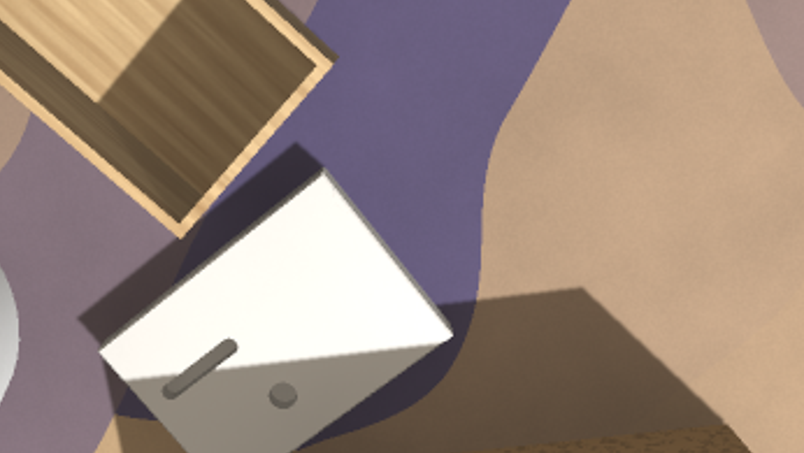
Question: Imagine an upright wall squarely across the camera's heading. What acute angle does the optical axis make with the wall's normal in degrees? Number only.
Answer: 78

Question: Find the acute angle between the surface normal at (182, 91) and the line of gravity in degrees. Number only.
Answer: 0

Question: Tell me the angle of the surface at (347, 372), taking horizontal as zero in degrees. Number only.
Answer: 0

